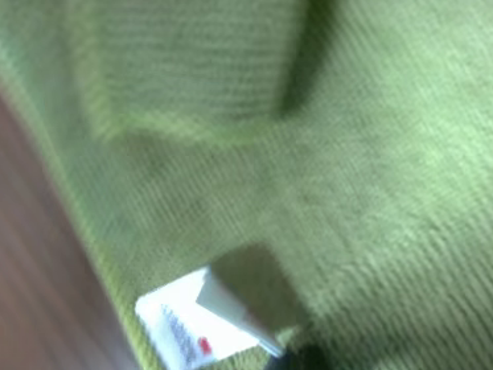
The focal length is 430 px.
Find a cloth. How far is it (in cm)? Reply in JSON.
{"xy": [447, 139], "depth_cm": 8.5}
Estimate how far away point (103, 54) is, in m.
0.102
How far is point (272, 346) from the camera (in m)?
0.100
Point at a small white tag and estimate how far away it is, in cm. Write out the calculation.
Position in the image: (197, 337)
Edges: (182, 278), (222, 358)
Size in the image = √((222 - 182)² + (358 - 278)²) = 89 px
Actual size ≈ 2.2 cm
Depth = focal length × actual size / size in the image = 430 × 2.2 / 89 = 10.6 cm
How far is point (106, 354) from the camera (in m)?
0.118
